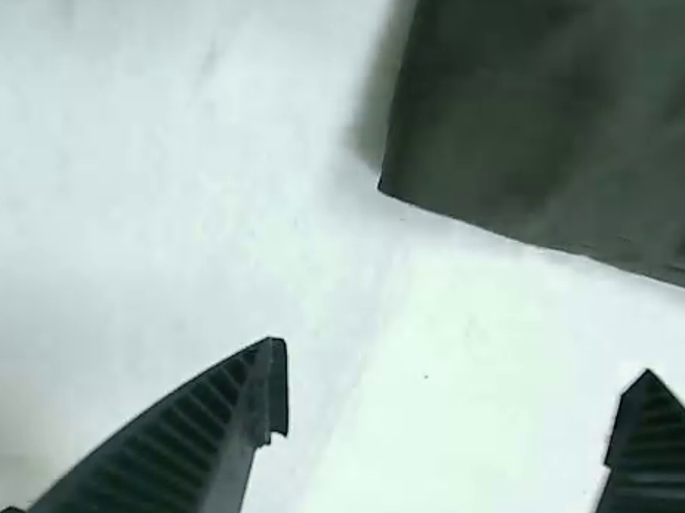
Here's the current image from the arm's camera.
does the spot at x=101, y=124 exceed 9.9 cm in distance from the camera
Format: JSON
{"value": true}
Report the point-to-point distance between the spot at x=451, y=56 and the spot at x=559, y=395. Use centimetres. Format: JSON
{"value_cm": 13.4}
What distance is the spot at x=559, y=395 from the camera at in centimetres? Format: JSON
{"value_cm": 24.8}
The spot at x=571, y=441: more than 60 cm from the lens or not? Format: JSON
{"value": false}
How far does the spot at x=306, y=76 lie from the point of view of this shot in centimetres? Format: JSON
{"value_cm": 20.4}
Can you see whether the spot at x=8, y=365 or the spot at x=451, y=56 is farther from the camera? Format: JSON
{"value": "spot at x=8, y=365"}
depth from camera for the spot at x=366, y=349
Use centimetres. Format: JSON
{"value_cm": 23.8}
